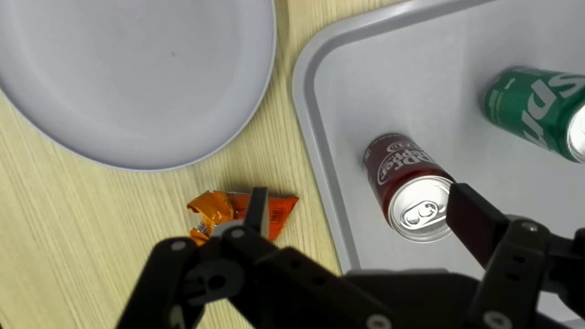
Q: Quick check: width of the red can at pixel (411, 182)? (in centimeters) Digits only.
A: 5.2
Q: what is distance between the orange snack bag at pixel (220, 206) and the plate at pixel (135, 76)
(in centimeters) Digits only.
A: 14.5
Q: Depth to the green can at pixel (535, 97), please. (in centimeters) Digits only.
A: 24.4
